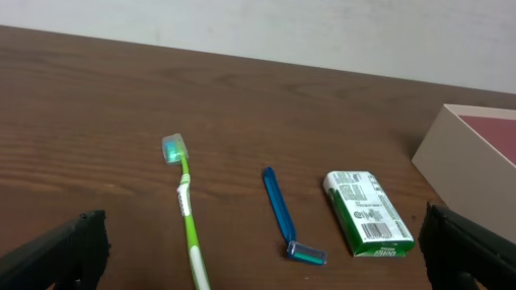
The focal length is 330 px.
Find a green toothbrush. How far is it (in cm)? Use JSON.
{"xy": [175, 152], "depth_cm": 34.5}
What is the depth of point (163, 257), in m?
0.257
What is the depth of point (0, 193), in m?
0.275
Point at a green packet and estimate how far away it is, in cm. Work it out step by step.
Position in the image: (375, 230)
Edge pixels: (345, 171), (387, 256)
Apparent size = √((387 − 345)² + (256 − 171)²) = 95 px
Real size ≈ 8.7 cm
Distance from the camera = focal length × real size / apparent size = 330 × 8.7 / 95 = 30.2 cm
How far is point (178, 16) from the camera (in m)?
0.563
